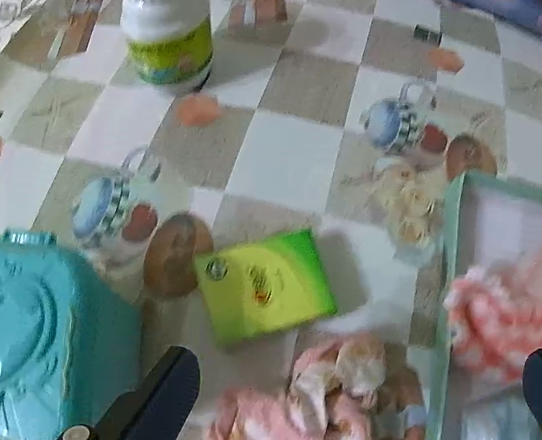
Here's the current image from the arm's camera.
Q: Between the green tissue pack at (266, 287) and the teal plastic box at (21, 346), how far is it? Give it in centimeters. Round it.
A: About 12 cm, straight-line.
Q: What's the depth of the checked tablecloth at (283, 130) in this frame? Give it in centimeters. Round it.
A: 27 cm, roughly.
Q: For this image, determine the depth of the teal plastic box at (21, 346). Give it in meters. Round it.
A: It's 0.12 m away.
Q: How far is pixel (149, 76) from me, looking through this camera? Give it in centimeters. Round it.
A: Estimated at 25 cm.
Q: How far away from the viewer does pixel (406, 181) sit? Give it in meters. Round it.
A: Close to 0.25 m.
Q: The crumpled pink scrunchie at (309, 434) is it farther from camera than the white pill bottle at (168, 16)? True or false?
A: False.
